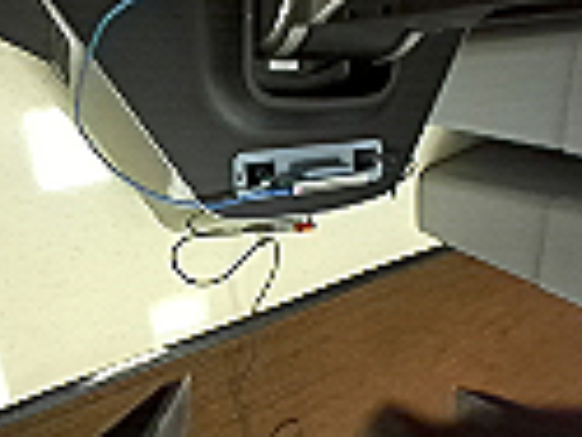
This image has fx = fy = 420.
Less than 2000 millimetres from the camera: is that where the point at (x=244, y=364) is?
yes

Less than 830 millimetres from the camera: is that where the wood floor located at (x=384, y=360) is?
no

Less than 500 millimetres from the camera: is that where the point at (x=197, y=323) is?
no

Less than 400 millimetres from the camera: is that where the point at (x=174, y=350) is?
no

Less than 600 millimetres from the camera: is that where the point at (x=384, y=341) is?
no

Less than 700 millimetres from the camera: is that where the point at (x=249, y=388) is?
no

